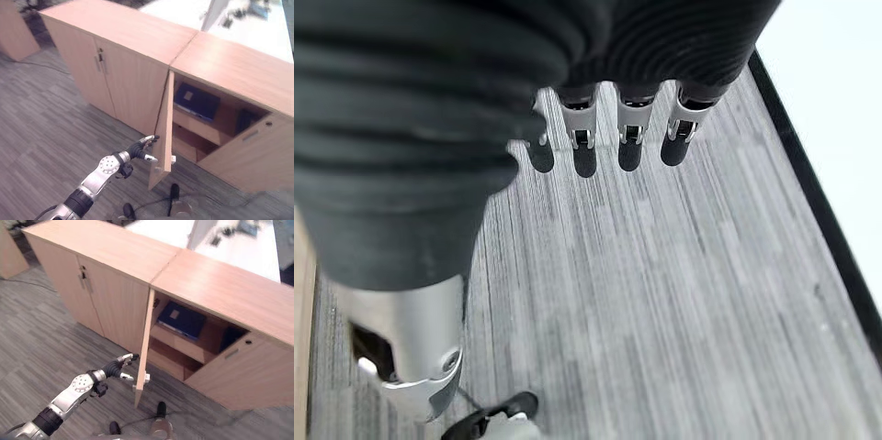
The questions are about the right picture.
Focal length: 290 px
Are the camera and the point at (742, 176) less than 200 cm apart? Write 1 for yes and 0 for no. 1
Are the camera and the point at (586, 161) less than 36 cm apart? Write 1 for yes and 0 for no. 1
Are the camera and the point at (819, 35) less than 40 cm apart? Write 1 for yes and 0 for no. 0
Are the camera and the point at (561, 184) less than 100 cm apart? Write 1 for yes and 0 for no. 1
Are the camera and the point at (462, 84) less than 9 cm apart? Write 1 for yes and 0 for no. 1
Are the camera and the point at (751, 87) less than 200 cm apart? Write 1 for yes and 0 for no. 1
